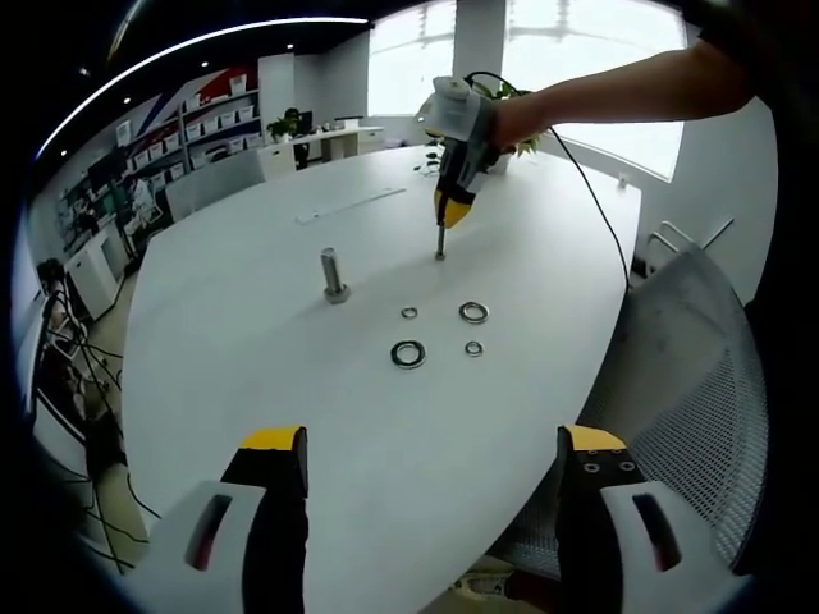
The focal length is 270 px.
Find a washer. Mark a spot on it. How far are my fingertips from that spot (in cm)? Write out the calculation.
Where the fingertips would meet: pixel (431, 439), depth ≈ 11.6 cm
Washer: pixel (399, 346), depth ≈ 27.4 cm
Ahead = object depth − fingertip depth = 27.4 − 11.6 = 15.8 cm
Right of the fingertips ≈ -2.8 cm
Down from the fingertips ≈ -2.5 cm
Total distance = √(ahead² + right² + down²) = √(15.8² + (-2.8)² + (-2.5)²) = 16.2 cm
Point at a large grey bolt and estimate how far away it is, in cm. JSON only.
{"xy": [337, 293], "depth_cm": 31.9}
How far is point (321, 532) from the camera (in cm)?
13.8
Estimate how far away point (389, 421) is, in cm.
21.3
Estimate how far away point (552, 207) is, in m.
0.633
